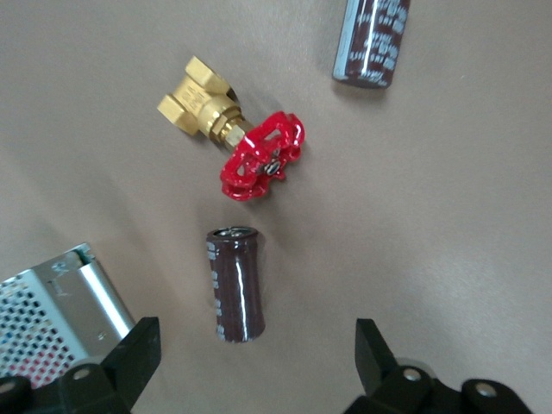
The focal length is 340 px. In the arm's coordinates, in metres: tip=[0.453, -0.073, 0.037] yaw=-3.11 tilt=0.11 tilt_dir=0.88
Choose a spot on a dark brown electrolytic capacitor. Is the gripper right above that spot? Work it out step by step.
Dark brown electrolytic capacitor: at (235, 285)
Where the gripper would land: (265, 307)
Offset right in the picture ≈ -0.015 m
Offset up in the picture ≈ 0.017 m
Picture right, in the arm's axes = (cos(yaw), sin(yaw)) = (cos(-3.11), sin(-3.11)) = (-1.000, -0.032)
Picture up, in the arm's axes = (-sin(yaw), cos(yaw)) = (0.032, -1.000)
Move = offset right × picture right + offset up × picture up = -0.015 × (-1.000, -0.032) + 0.017 × (0.032, -1.000) = (0.016, -0.017) m
Target = tip + move = (0.453, -0.073) + (0.016, -0.017) = (0.469, -0.090) m
Distance to move = √(0.016² + (-0.017)²) = 0.023 m
Lined up (within 0.02 m)? 0.023 ≥ 0.02, so no
